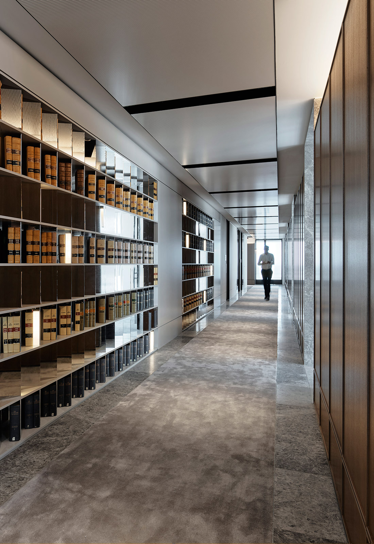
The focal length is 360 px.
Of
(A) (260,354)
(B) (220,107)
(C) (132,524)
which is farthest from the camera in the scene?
(A) (260,354)

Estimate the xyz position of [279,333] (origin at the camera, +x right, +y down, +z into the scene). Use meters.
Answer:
(1.84, 1.21, 7.04)

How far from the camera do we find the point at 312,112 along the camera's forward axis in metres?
3.95

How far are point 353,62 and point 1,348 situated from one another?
9.07ft

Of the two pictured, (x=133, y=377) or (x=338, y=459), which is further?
(x=133, y=377)

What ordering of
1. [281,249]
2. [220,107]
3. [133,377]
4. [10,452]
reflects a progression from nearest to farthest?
1. [10,452]
2. [220,107]
3. [133,377]
4. [281,249]

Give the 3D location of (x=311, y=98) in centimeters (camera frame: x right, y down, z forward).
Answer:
(125, -175, 359)

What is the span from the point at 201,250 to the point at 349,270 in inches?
294

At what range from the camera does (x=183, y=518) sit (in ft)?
6.14

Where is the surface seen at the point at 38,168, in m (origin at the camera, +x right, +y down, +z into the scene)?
(-1.21, -0.84, 2.90)

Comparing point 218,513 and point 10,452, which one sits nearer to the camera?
point 218,513

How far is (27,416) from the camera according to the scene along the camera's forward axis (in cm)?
286

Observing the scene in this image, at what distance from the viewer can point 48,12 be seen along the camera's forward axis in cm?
233

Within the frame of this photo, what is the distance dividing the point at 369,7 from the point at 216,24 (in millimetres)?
1452

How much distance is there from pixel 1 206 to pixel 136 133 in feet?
7.93

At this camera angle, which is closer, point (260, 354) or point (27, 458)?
point (27, 458)

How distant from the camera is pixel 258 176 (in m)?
6.71

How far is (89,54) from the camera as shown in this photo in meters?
2.83

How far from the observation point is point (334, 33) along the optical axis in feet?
8.50

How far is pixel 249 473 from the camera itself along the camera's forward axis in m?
2.29

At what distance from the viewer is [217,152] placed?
5270mm

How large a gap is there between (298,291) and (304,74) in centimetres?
448

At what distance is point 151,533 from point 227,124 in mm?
3898
